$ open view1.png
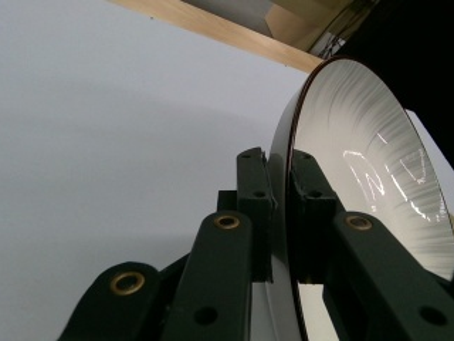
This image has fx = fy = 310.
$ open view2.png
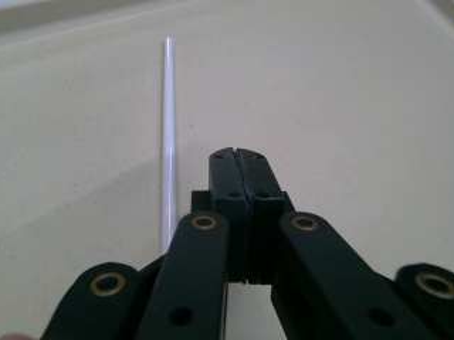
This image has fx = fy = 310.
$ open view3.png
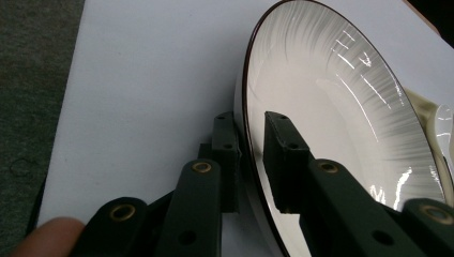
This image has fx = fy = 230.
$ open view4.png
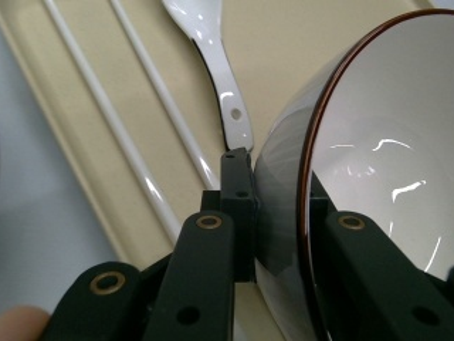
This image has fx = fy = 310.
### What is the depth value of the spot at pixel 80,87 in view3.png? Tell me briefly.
About 0.086 metres.

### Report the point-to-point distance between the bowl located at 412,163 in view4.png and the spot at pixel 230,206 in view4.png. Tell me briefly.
Close to 0.133 metres.

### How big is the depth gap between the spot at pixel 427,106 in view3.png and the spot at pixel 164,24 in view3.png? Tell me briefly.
Roughly 0.156 metres.

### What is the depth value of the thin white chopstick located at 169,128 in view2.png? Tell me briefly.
0.131 metres.

